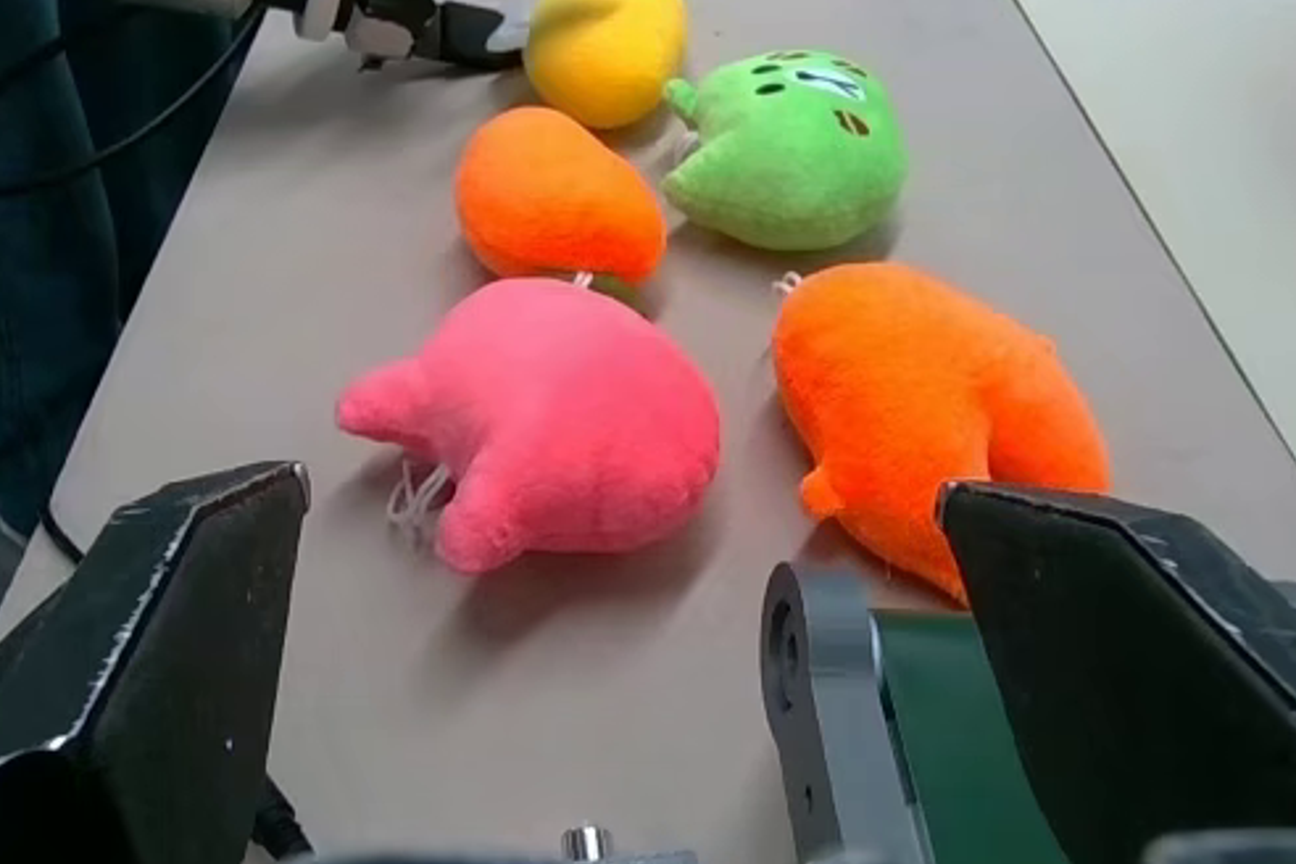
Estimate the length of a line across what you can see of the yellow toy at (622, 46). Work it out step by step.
Actual size: about 6.1 cm
Opposite edges: (538, 3), (672, 71)
Size in pixels = sqrt((672 - 538)^2 + (71 - 3)^2) = 150 px
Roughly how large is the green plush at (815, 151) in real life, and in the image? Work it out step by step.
Actual size: about 8.1 cm
Opposite edges: (694, 151), (904, 151)
Size in pixels = 904 - 694 = 210 px
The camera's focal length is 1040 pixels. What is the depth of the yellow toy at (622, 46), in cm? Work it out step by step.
Depth = focal length * actual size / size in pixels = 1040 * 6.1 / 150 = 42.3 cm
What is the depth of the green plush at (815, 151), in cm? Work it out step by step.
Depth = focal length * actual size / size in pixels = 1040 * 8.1 / 210 = 40.1 cm
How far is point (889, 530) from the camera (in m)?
0.285
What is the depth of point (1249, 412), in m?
0.376
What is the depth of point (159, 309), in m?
0.362
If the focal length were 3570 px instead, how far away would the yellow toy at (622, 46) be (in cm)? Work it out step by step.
Depth = focal length * actual size / size in pixels = 3570 * 6.1 / 150 = 145.2 cm
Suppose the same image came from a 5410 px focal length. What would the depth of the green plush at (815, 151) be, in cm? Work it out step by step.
Depth = focal length * actual size / size in pixels = 5410 * 8.1 / 210 = 208.7 cm
